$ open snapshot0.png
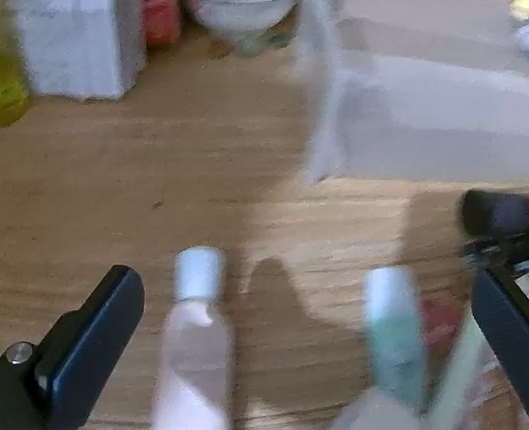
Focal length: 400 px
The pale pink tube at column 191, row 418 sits 13.6 centimetres from the camera.
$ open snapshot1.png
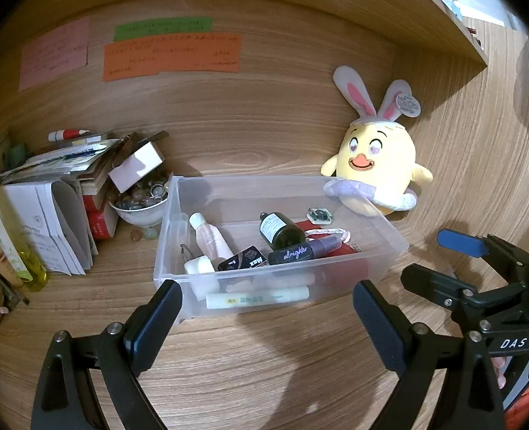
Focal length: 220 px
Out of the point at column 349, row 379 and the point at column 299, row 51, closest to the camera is the point at column 349, row 379.
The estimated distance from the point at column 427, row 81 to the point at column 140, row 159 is 49.3 centimetres.
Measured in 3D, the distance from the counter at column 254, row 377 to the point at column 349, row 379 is 9.0 centimetres.
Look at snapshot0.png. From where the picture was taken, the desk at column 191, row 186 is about 22.0 centimetres away.
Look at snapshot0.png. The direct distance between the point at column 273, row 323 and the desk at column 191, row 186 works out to 9.0 centimetres.
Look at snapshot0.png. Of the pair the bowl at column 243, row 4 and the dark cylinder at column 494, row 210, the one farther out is the bowl.
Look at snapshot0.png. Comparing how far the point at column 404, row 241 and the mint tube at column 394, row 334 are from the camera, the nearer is the mint tube at column 394, row 334.
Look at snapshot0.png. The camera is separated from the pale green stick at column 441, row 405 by 14.2 centimetres.
